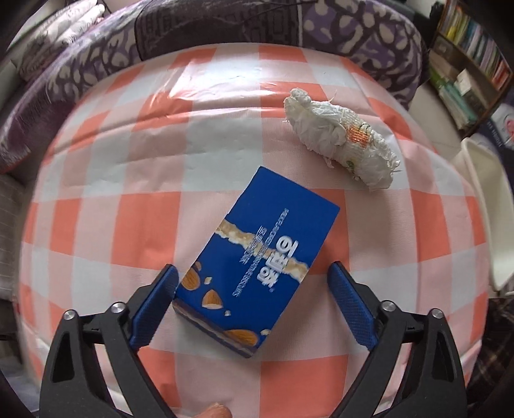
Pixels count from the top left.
1. What's the distance to the blue biscuit box at column 261, row 251 from the camera position in cm? Reply in plain English.
The distance between the camera and the blue biscuit box at column 261, row 251 comes out to 10.1 centimeters.
2. gripper aperture needed for the blue biscuit box at column 261, row 251 in cm? Reply in plain English.
The physical width of the blue biscuit box at column 261, row 251 comes out to 5.2 centimeters.
